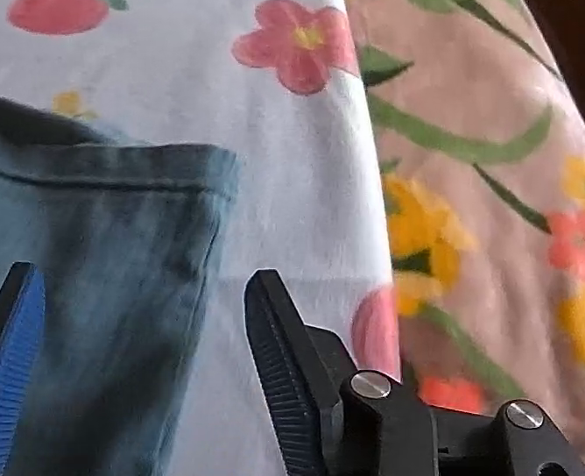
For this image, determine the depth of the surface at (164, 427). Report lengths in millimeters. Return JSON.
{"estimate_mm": 122}
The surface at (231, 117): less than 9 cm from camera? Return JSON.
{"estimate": false}
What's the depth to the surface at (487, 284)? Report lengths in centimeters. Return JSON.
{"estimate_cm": 45.9}
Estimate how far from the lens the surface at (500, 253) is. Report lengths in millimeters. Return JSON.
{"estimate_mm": 476}
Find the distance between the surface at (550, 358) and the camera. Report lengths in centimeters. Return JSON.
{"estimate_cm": 42.7}
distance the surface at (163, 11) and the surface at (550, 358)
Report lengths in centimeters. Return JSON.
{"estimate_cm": 41.3}
